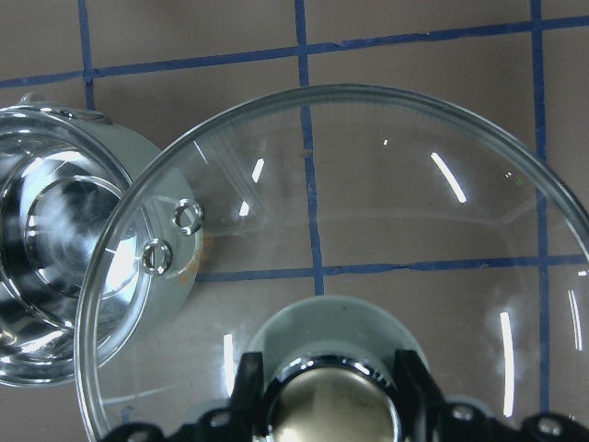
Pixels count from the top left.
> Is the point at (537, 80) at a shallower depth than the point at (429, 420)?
No
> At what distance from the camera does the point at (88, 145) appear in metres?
0.35 meters
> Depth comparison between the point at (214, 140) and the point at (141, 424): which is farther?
The point at (214, 140)
